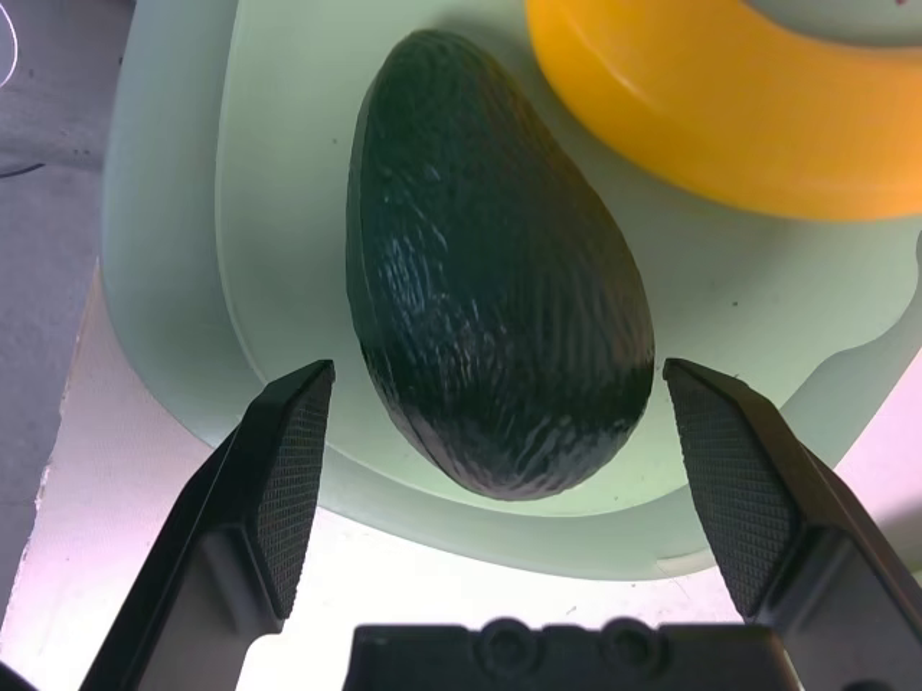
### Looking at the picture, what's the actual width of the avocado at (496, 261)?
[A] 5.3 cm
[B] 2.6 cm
A

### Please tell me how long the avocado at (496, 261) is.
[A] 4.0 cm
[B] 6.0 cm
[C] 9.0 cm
C

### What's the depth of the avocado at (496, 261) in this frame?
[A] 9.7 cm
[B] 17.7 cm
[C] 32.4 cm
A

